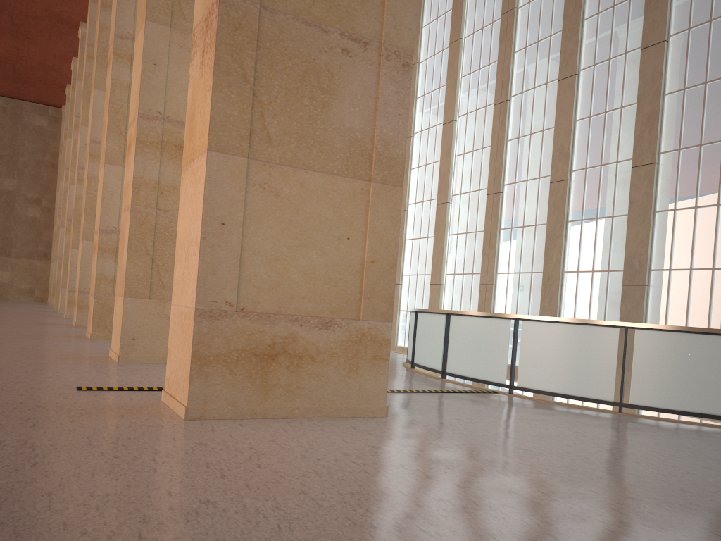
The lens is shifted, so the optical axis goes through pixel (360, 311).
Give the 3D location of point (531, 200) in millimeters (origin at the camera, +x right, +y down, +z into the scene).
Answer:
(6133, -3967, 22287)

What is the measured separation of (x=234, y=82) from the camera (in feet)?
27.0

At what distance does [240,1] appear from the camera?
27.0 ft

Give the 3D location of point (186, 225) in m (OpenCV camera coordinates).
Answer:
(-2.48, -1.22, 8.88)

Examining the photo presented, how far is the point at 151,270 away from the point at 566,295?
13.2 metres

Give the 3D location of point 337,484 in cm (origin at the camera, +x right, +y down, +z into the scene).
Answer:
(-21, 158, 568)

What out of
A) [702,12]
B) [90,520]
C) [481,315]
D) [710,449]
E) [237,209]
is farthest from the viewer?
[702,12]

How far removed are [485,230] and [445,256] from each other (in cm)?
281

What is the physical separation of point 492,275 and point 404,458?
17.6 m

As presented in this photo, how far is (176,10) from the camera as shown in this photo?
14235 millimetres

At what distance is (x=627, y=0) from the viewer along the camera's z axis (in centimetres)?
1919

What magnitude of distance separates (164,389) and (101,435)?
3550 millimetres

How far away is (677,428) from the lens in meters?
10.7

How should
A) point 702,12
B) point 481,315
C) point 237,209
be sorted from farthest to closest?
point 702,12
point 481,315
point 237,209

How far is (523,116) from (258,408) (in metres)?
18.3

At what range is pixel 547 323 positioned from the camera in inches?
515

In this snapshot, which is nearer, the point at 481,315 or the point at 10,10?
the point at 481,315

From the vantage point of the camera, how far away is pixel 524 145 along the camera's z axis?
74.9ft

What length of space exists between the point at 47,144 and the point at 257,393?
55649mm

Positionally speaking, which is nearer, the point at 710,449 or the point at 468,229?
the point at 710,449

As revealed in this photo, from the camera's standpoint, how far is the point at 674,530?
512 cm

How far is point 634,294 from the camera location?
59.4 ft
